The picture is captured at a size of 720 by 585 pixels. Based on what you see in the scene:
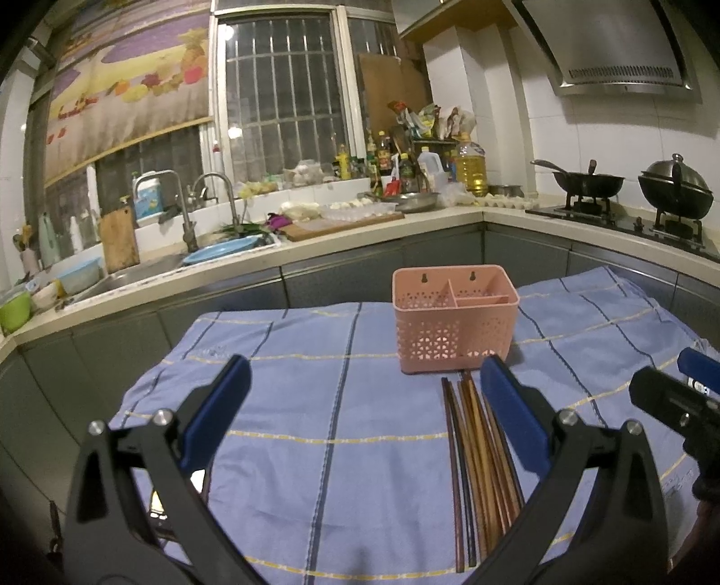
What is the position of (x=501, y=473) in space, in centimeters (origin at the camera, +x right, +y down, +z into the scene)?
(13.3, 18.4, 20.0)

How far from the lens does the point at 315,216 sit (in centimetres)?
109.4

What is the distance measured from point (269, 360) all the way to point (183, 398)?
0.516 feet

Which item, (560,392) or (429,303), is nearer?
(560,392)

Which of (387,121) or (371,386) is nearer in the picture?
(371,386)

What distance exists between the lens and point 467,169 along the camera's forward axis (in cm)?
111.1

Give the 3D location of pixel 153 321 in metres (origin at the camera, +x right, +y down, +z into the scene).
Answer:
(-0.578, 0.099, 0.594)

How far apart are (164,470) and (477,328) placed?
341 mm

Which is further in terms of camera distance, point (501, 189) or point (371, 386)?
point (501, 189)

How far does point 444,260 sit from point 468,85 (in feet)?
3.12

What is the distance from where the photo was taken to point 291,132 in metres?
1.30

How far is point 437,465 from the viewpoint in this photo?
229mm

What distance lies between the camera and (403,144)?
1212mm

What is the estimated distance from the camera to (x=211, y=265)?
25.84 inches

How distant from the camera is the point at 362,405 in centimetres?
32.0

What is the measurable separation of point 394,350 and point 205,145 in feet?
3.99

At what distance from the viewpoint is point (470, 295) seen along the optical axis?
0.40 meters
